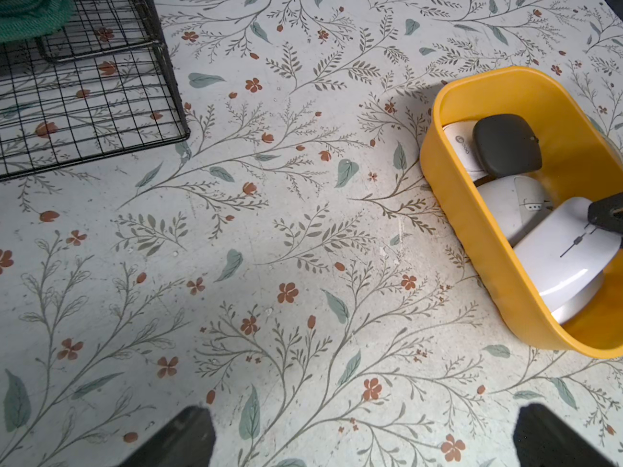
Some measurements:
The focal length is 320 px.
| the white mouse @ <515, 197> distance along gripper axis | 8.2 in |
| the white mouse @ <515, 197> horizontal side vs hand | Right |
